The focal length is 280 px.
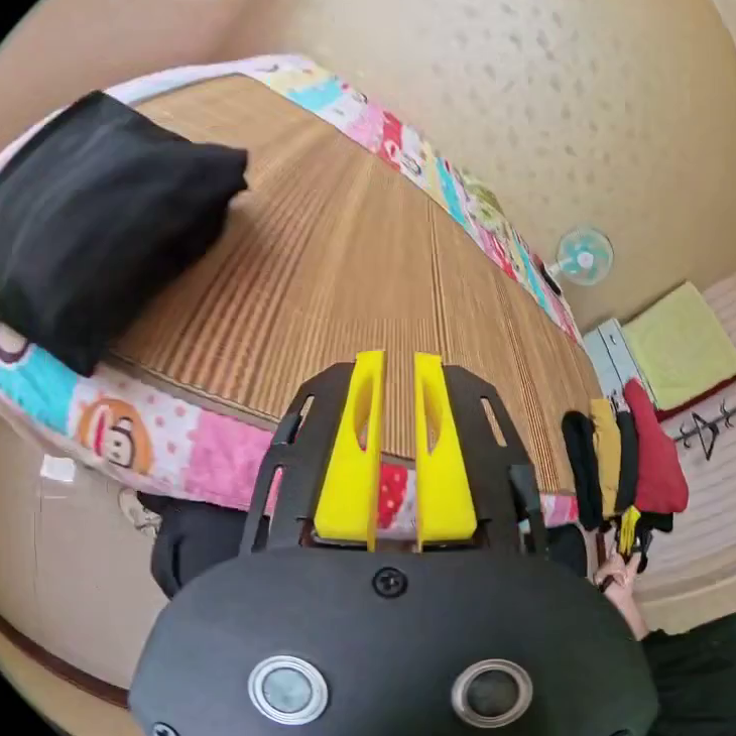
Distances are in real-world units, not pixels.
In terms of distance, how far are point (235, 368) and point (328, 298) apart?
175 millimetres

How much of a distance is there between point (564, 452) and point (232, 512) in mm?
853

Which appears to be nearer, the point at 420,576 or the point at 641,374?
the point at 420,576

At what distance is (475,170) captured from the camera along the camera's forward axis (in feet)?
4.49

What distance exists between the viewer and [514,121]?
3.480 ft

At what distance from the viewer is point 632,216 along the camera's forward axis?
128.5cm

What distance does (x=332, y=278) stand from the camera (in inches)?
16.82

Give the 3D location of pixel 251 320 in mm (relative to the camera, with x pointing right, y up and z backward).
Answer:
(-139, 55, -323)

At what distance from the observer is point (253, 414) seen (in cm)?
28.5

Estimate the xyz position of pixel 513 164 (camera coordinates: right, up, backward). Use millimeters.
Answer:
(830, 1214, -1282)

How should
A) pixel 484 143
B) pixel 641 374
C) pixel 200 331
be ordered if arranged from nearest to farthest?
pixel 200 331
pixel 484 143
pixel 641 374

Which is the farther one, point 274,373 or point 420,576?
point 274,373

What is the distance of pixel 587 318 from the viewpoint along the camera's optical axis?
84.19 inches

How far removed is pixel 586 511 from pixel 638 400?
0.37m

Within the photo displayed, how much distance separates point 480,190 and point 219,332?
5.093 ft

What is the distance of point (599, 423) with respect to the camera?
2.113 ft

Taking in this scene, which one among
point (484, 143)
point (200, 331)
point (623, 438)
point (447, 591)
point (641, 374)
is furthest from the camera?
point (641, 374)

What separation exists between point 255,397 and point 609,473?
88.1 cm

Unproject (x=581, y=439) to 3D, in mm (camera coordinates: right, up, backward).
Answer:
(631, -220, -684)

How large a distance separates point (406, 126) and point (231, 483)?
5.702 ft

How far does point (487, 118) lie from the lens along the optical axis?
3.566 ft

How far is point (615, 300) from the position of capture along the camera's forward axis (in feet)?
6.30

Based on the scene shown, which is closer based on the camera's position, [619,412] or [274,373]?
[274,373]
